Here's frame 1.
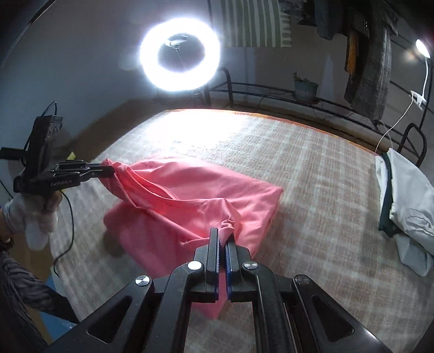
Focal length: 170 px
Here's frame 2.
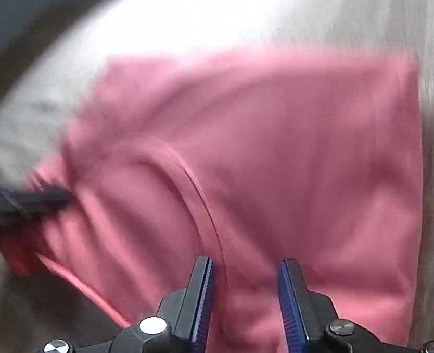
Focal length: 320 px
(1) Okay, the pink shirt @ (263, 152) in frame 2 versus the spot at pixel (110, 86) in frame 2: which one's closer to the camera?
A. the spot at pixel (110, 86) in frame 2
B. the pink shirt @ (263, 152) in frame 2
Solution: B.
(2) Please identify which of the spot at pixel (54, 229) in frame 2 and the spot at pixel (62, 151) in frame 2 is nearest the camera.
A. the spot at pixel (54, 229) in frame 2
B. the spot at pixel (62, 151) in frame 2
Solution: A.
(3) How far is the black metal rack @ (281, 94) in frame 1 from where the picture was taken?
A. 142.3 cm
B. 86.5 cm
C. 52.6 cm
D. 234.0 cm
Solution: B.
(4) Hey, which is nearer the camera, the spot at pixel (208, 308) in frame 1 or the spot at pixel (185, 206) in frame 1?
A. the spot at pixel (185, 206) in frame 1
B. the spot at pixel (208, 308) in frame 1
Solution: B.
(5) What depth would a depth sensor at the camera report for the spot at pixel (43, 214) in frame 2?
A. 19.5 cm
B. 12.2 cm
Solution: A.
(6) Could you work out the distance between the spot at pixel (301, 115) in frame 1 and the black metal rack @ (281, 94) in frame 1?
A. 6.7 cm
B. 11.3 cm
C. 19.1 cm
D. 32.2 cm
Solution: D.
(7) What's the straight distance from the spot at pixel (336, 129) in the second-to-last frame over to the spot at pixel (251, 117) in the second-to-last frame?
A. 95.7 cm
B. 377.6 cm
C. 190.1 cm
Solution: A.
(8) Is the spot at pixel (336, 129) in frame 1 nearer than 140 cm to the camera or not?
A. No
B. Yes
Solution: B.
